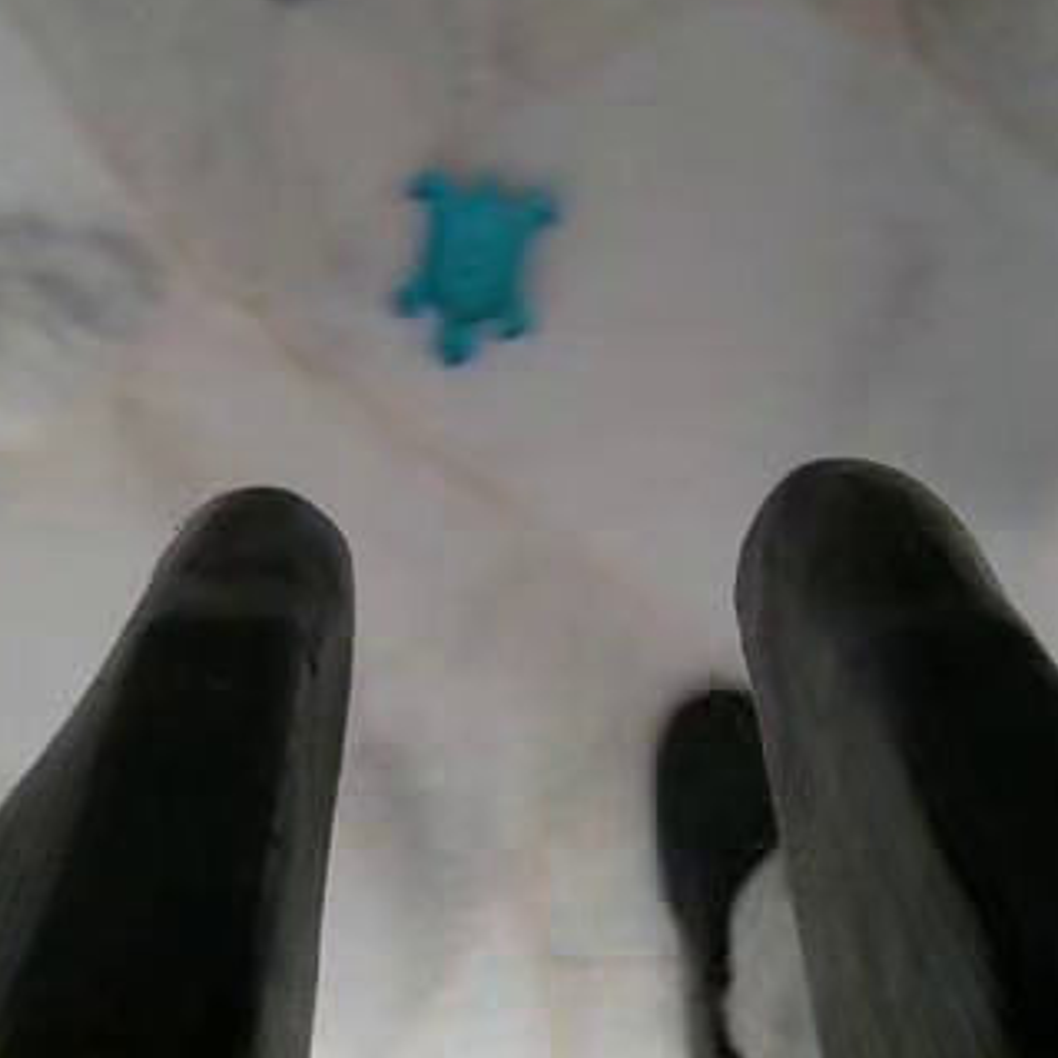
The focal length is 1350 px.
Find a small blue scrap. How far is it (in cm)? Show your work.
Pixel: (472, 260)
Edge pixels: (463, 361), (487, 174)
Apparent span = √((487 - 463)² + (361 - 174)²) = 189 px
True span ≈ 8.8 cm
Depth = focal length × true span / apparent span = 1350 × 8.8 / 189 = 62.9 cm
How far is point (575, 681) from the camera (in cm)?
62.9
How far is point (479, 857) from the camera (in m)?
0.63
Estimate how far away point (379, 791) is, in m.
0.63
